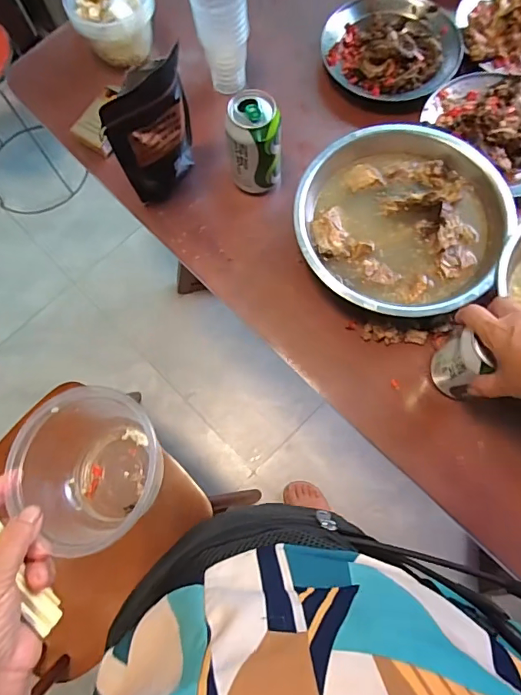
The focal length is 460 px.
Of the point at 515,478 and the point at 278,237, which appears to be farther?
the point at 278,237

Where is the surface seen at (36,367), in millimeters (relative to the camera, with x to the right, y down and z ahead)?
(-654, 59, 1330)

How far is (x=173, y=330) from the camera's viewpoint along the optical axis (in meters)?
1.369

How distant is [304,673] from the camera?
19.4 centimetres

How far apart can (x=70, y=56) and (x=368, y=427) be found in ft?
2.265

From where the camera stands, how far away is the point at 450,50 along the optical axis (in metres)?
0.642

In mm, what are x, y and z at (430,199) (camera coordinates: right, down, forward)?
(200, -174, 536)

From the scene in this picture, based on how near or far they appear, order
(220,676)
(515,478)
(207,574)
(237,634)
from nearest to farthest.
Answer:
1. (220,676)
2. (237,634)
3. (207,574)
4. (515,478)

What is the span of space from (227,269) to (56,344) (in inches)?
37.39

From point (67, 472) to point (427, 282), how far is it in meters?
0.423

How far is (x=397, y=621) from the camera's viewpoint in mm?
230

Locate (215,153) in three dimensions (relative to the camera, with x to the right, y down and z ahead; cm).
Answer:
(-6.5, -28.0, 65.7)

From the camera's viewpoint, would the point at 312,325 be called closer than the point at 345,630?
No

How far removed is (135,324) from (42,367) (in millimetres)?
293

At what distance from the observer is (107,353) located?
53.53 inches

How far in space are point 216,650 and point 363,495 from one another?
3.492 feet

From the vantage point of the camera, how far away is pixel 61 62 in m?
0.682

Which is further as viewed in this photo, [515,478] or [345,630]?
[515,478]

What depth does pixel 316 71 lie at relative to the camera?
2.187 ft

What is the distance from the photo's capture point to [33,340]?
4.387 ft

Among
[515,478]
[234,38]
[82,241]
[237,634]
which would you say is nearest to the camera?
[237,634]

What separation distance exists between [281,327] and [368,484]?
809 millimetres

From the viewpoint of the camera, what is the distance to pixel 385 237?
547 mm
